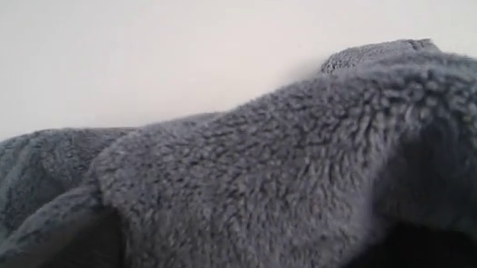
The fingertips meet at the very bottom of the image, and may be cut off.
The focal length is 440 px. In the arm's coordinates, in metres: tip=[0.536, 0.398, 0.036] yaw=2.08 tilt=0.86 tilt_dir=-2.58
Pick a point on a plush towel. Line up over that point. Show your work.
Plush towel: pixel (263, 212)
Spot straight below the gripper: (259, 265)
Gap right in the image ≈ 0.001 m
Gap up in the image ≈ 0.004 m
Image right, in the arm's axes = (cos(yaw), sin(yaw)) = (cos(2.08), sin(2.08)) = (-0.487, 0.873)
Image up, in the arm's axes = (-sin(yaw), cos(yaw)) = (-0.873, -0.487)
Move = gap right × image right + gap up × image up = 0.001 × (-0.487, 0.873) + 0.004 × (-0.873, -0.487) = (-0.004, -0.001) m
New position = tip + move = (0.536, 0.398) + (-0.004, -0.001) = (0.532, 0.397) m
Distance to move = √((-0.004)² + (-0.001)²) = 0.004 m
Lined up already (within 0.02 m)? 0.004 < 0.02, so yes
